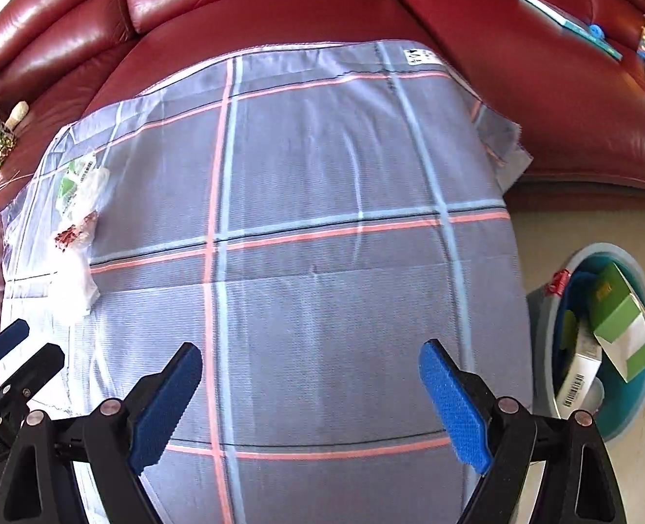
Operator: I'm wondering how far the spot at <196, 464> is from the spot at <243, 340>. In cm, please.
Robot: 10.6 centimetres.
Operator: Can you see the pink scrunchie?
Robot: Nope.
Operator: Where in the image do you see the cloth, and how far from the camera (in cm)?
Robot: <316, 171>, 22.8 centimetres
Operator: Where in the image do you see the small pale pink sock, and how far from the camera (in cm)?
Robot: Can't see any small pale pink sock.
